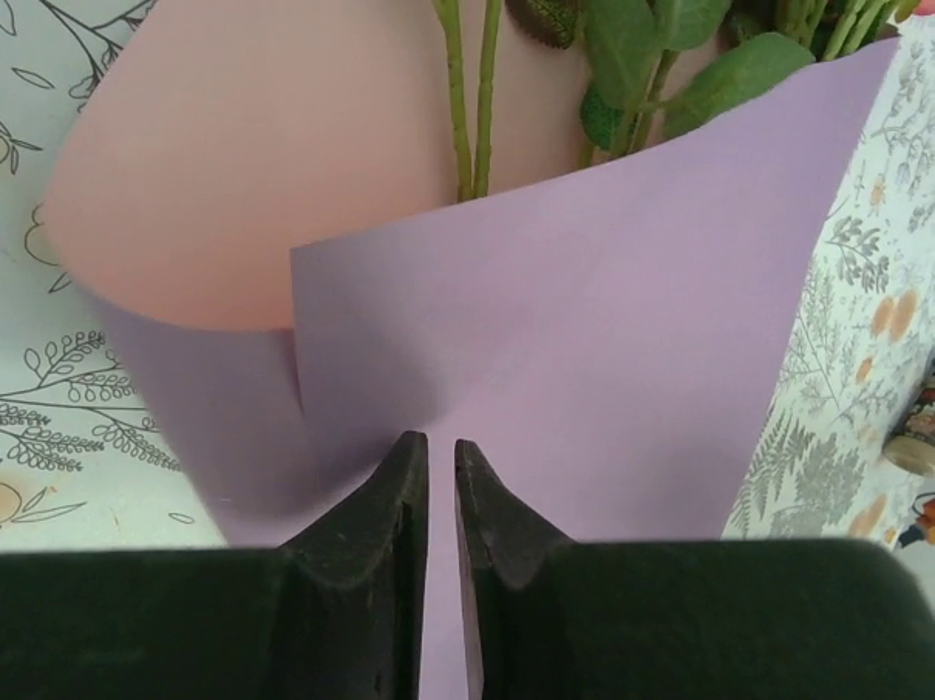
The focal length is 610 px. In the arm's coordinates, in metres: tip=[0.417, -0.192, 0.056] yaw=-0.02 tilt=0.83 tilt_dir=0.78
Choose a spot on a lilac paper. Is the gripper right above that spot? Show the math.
Lilac paper: at (418, 333)
Going straight down, the gripper lands at: (401, 426)
Offset right in the image ≈ 0.003 m
Offset up in the image ≈ 0.026 m
Image right, in the arm's axes = (cos(yaw), sin(yaw)) = (cos(-0.02), sin(-0.02)) = (1.000, -0.020)
Image up, in the arm's axes = (-sin(yaw), cos(yaw)) = (0.020, 1.000)
Move = offset right × image right + offset up × image up = 0.003 × (1.000, -0.020) + 0.026 × (0.020, 1.000) = (0.004, 0.026) m
Target = tip + move = (0.417, -0.192) + (0.004, 0.026) = (0.421, -0.166) m
Distance to move = √(0.004² + 0.026²) = 0.026 m
Lined up (within 0.02 m)? 0.026 ≥ 0.02, so no
